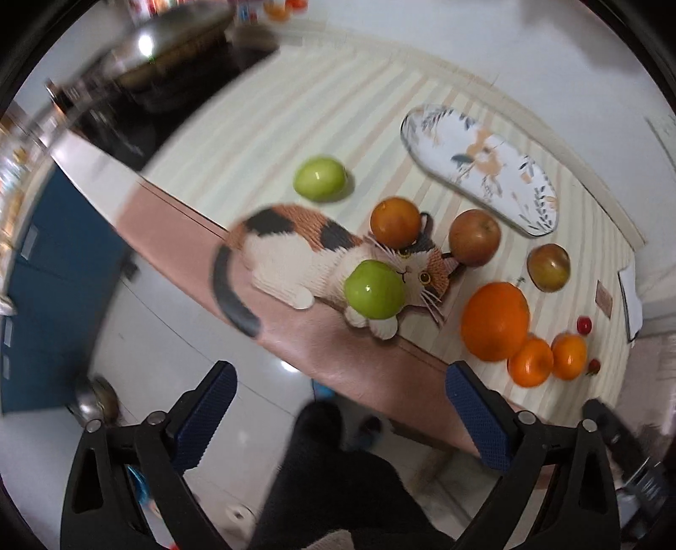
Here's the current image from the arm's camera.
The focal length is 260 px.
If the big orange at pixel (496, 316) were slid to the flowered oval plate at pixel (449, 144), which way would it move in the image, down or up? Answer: up
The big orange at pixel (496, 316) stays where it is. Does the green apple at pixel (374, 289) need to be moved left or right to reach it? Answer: right
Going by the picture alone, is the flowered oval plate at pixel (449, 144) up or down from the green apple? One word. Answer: up
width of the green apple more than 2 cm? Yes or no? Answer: yes
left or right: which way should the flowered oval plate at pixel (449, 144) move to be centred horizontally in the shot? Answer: left
